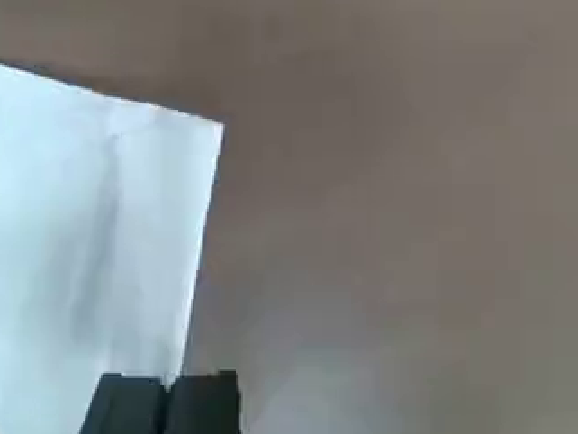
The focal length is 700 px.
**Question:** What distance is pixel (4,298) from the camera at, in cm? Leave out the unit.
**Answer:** 22.9

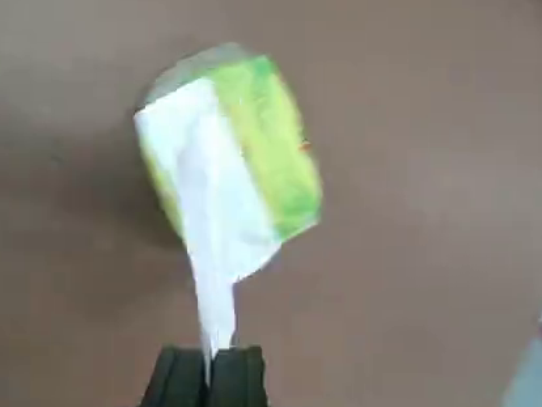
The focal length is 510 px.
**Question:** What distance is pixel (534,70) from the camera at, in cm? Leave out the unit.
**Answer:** 49.8

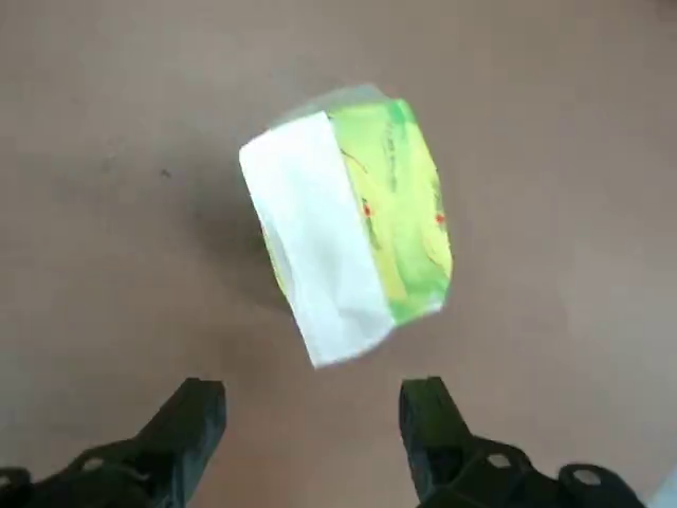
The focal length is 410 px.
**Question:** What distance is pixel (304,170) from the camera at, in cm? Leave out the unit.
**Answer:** 21.7

